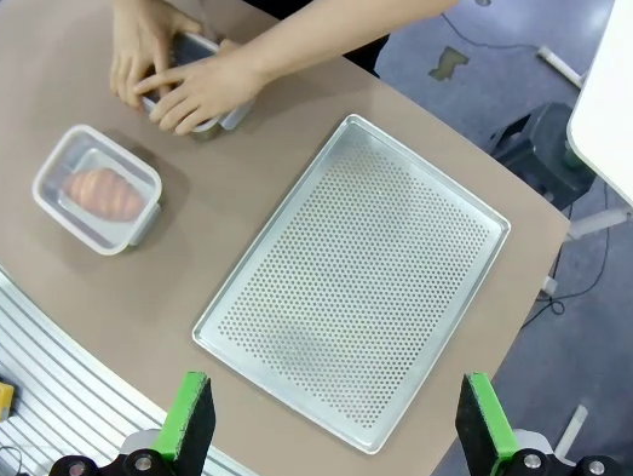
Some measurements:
The bread near <104, 187> is at a depth of 56.9 cm.
The scene depth at the tray near <357, 281> is 60.9 cm.
When the spot at <609, 389> and the spot at <45, 446> are compared by camera distance, the farther is the spot at <609, 389>.
From the lens, the spot at <109, 107> is about 63.6 cm away.
